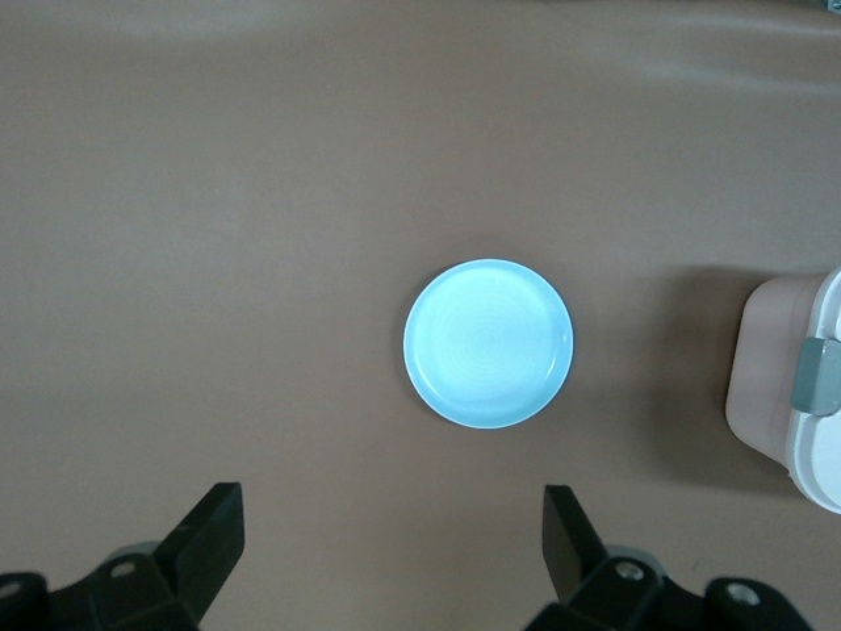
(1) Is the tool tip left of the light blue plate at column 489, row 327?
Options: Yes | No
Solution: Yes
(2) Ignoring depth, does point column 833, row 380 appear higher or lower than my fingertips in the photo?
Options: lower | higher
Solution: higher
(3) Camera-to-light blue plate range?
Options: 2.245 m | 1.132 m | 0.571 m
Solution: 0.571 m
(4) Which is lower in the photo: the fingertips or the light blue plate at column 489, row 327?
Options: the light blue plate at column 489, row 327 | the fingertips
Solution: the fingertips
